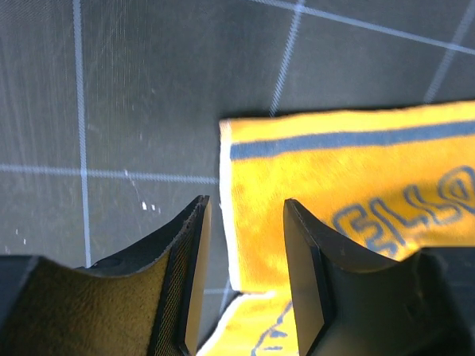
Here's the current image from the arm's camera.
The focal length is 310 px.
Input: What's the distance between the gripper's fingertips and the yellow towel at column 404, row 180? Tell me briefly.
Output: It's 14.2 centimetres.
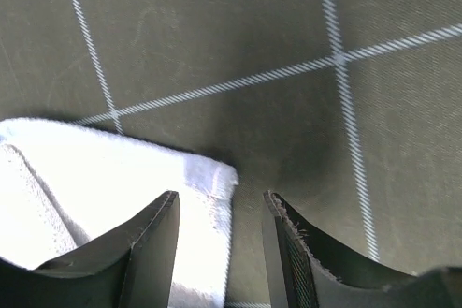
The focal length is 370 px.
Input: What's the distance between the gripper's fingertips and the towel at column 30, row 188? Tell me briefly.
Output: It's 11.3 centimetres.
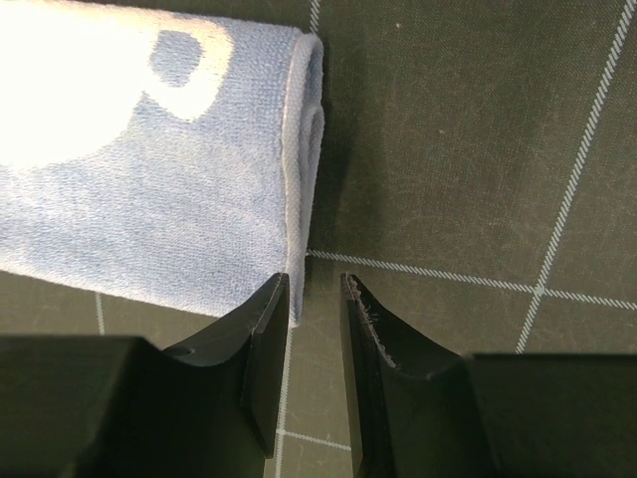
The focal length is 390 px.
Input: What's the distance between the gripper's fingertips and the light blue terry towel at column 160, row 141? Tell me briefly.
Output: It's 8.1 centimetres.
